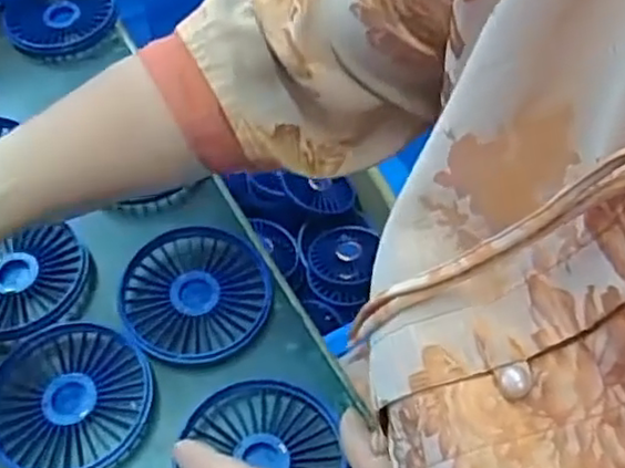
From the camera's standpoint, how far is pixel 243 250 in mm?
441

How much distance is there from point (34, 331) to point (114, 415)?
0.233 ft

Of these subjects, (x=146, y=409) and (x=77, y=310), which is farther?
(x=77, y=310)

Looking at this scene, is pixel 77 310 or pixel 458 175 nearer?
pixel 458 175

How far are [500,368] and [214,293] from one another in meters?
0.212

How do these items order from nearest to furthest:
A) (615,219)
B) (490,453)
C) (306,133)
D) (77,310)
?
1. (615,219)
2. (490,453)
3. (306,133)
4. (77,310)

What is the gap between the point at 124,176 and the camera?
0.342 m

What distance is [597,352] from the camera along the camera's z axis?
0.775ft

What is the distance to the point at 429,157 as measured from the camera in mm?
264

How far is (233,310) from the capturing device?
1.385 ft

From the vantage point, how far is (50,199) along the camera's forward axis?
32.4 centimetres

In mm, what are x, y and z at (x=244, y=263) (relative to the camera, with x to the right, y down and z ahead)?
(-42, 18, 437)

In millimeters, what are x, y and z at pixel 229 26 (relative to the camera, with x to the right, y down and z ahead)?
(-41, -102, 352)

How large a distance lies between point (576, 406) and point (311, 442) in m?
0.167

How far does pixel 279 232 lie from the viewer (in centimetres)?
79.5

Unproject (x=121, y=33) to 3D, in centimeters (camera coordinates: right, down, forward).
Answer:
(-15.1, -15.8, 56.3)

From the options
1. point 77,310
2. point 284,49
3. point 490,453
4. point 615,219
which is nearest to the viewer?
point 615,219

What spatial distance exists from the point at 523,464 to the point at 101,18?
467mm

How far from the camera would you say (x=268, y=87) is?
0.370 metres

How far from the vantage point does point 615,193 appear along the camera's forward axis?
213 mm

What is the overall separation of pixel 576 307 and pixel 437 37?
13.0 centimetres

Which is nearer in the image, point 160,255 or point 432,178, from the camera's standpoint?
point 432,178

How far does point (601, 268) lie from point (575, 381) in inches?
1.63
